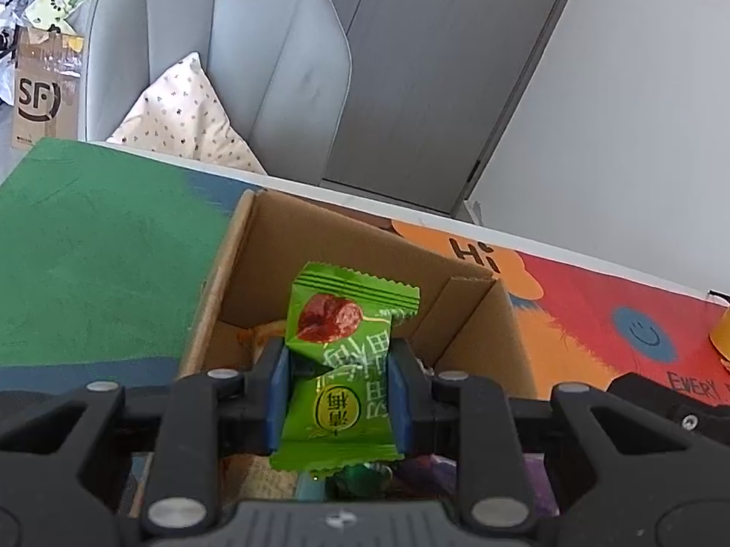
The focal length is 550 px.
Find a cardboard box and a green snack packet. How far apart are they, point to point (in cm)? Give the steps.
Cardboard box: pixel (47, 56), depth ~ 141.3 cm
Green snack packet: pixel (343, 313), depth ~ 14.4 cm
Gap across the image ~ 99.7 cm
Depth gap = 141.3 - 14.4 = 126.9 cm
Total distance = sqrt(gap across the image**2 + depth gap**2) = sqrt(99.7**2 + 126.9**2) = 161.4 cm
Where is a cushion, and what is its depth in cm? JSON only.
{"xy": [178, 116], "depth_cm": 76.6}
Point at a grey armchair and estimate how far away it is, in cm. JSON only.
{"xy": [256, 15], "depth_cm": 85.1}
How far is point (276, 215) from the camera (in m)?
0.291
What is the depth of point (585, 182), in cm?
153.3
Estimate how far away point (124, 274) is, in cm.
34.5
